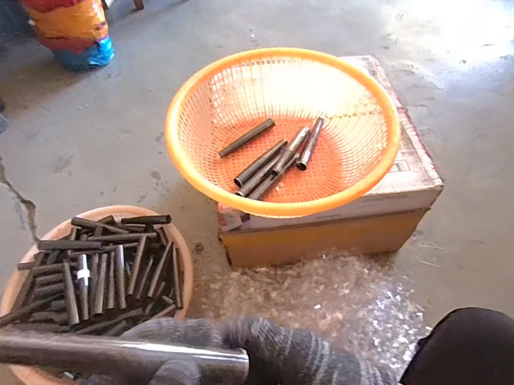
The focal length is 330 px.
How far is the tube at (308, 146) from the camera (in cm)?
69.3
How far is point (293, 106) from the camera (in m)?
0.572
